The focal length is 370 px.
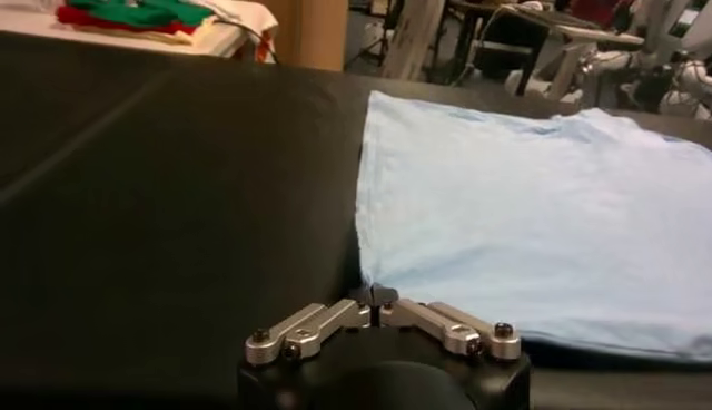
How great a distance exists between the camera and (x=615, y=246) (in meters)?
0.34

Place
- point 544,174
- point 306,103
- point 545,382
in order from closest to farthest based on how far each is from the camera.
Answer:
point 545,382, point 544,174, point 306,103

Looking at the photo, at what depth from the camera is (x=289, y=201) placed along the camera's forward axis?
34.8 centimetres

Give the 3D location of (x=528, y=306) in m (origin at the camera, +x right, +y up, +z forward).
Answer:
(0.129, -0.075, 0.273)

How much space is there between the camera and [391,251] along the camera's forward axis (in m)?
0.30

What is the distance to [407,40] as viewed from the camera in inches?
102.85

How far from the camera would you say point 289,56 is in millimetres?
1936

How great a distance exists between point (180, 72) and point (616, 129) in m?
0.70

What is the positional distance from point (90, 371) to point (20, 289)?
0.290ft

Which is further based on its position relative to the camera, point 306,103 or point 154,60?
point 154,60

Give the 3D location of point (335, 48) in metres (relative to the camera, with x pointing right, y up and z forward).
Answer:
(-0.090, 0.661, 1.526)

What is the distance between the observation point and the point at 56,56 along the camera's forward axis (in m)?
0.56

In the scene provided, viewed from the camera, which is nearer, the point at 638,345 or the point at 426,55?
the point at 638,345

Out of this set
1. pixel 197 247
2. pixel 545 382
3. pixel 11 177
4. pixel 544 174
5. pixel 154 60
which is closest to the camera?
pixel 545 382

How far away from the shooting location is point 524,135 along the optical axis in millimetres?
528

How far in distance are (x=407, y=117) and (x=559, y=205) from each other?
0.23m

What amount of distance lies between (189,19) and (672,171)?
870 mm

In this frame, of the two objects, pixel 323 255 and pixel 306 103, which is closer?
pixel 323 255

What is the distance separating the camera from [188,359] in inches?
8.53

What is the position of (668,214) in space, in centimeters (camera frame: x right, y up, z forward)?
(34.6, -0.9, 40.1)

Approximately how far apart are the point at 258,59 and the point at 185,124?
853 millimetres

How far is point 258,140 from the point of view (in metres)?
0.43

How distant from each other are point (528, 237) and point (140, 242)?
1.093 feet
